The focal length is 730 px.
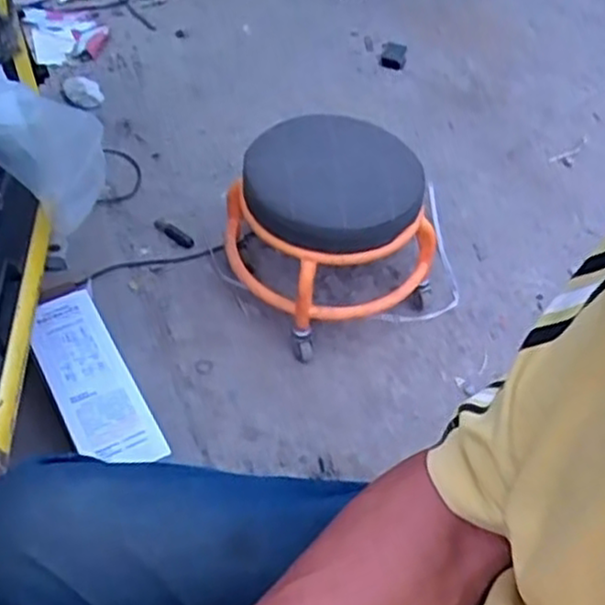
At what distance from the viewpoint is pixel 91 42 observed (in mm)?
1513

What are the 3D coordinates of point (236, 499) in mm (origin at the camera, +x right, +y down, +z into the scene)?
(-46, 138, 511)

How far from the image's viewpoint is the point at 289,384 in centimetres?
107.9

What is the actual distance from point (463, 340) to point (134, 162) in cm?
66.4

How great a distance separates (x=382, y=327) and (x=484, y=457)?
0.807m

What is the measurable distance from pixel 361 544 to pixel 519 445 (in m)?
0.095

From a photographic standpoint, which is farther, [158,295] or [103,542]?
[158,295]

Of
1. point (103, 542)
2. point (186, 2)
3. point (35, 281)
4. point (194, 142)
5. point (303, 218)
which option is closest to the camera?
point (103, 542)

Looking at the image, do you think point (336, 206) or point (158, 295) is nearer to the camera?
point (336, 206)

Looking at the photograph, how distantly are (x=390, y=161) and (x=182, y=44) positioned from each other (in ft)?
2.422

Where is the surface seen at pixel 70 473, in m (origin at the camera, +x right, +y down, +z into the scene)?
(-0.166, 0.123, 0.528)

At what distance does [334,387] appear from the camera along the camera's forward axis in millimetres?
1087

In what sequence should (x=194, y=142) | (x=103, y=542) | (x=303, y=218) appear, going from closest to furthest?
(x=103, y=542) → (x=303, y=218) → (x=194, y=142)

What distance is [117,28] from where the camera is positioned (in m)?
1.563

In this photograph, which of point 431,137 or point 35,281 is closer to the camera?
point 35,281

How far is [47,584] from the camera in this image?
1.562 feet

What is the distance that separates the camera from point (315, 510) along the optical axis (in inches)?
20.50

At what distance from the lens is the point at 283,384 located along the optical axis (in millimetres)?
1078

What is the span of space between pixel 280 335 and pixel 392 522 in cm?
77.3

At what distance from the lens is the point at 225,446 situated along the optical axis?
1.010 metres

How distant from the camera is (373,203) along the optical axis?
3.318 ft

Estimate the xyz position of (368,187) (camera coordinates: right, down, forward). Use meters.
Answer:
(0.092, -0.160, 1.026)

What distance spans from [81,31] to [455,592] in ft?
4.753
